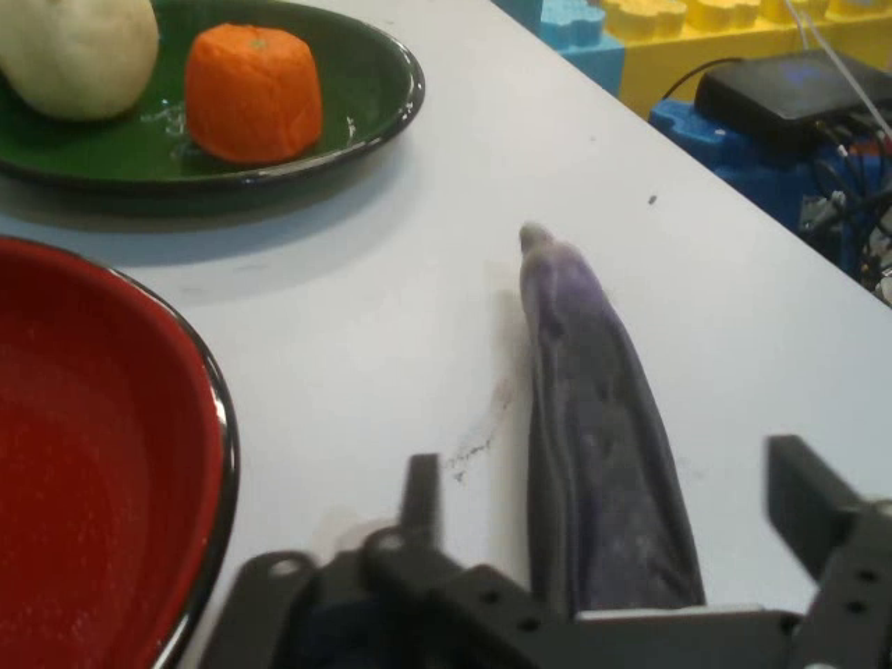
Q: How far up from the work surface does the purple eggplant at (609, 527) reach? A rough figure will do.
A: 27 millimetres
